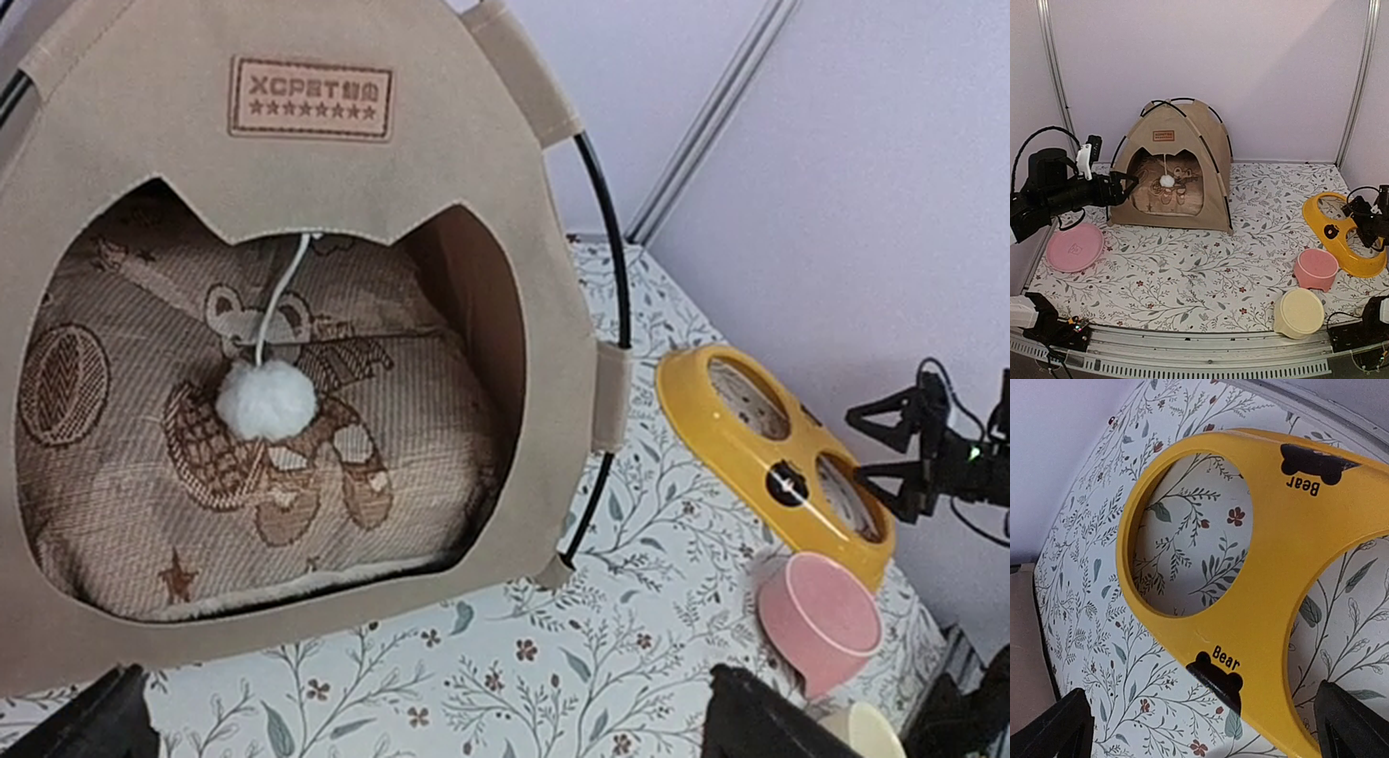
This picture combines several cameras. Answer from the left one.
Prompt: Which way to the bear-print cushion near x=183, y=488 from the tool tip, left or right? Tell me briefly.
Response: Left, I think.

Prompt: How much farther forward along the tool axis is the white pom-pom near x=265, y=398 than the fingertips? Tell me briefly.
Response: 202 millimetres.

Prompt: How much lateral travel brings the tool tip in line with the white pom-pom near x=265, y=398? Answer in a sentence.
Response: My estimate is 76 millimetres left.

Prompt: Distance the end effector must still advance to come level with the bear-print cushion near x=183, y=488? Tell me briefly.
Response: Approx. 171 millimetres.

